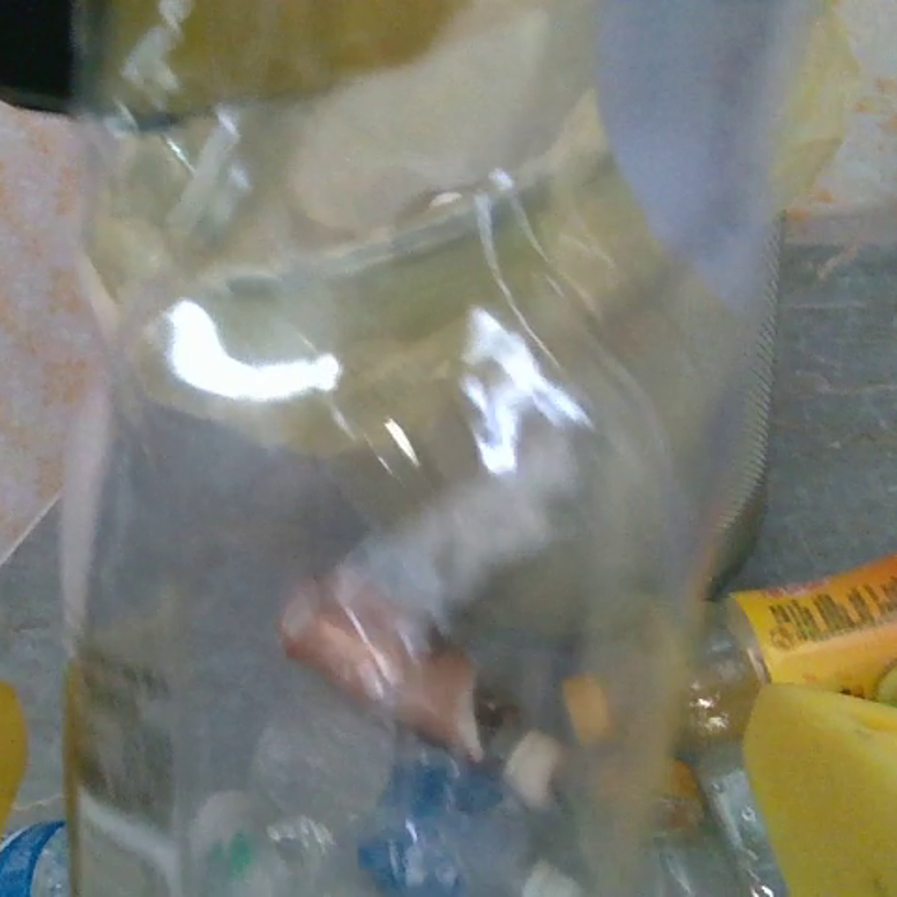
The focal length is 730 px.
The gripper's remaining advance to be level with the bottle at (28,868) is 16 centimeters.
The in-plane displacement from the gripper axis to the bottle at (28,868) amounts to 18 centimeters left and 28 centimeters down.
